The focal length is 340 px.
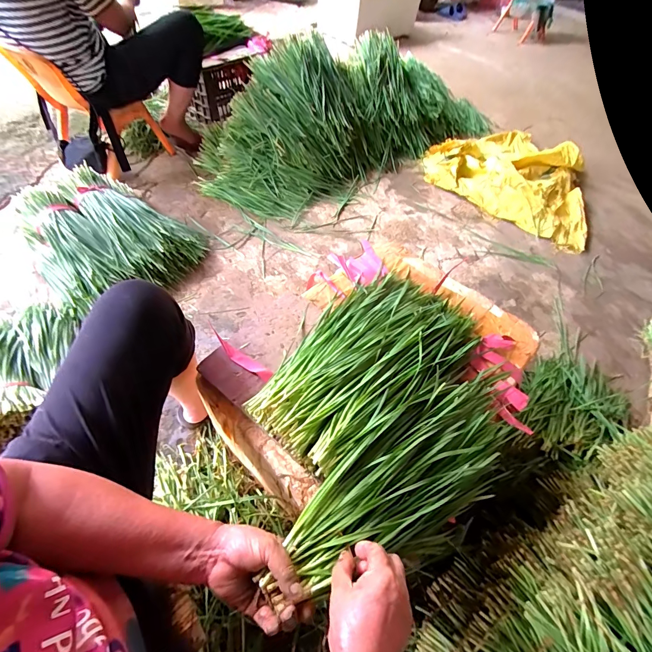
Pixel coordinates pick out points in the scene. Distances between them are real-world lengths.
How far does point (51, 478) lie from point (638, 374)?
1419 mm

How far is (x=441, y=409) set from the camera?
21.04 inches

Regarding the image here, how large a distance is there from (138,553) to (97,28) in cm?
138.1

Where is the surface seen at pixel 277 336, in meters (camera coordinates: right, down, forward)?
(-0.091, 0.021, 0.640)

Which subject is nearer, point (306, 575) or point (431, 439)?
point (306, 575)

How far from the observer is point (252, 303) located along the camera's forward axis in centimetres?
107.9

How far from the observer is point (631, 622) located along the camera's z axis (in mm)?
426

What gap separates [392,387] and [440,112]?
1.621 m

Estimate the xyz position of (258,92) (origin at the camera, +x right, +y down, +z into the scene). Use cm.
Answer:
(-26.2, -91.2, 132.0)

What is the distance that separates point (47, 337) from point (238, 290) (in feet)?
1.684

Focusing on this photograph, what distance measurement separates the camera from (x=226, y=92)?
172.8 centimetres

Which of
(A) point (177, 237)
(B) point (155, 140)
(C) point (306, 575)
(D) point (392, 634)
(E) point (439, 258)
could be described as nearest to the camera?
(D) point (392, 634)

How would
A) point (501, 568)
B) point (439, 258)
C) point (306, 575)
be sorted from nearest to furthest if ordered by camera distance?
point (306, 575) → point (501, 568) → point (439, 258)

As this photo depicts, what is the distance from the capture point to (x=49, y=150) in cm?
130.7

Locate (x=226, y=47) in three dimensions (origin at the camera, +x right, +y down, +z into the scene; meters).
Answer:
(-0.417, -1.164, 1.410)

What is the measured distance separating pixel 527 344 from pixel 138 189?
55.60 inches

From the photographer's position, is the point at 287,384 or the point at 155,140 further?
the point at 155,140

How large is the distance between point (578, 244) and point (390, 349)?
1258 mm

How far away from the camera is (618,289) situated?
1250 millimetres

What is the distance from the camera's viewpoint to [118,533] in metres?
0.315

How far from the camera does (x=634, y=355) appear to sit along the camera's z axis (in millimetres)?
1085

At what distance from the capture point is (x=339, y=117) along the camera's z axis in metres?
1.381

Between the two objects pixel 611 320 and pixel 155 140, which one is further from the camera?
pixel 155 140
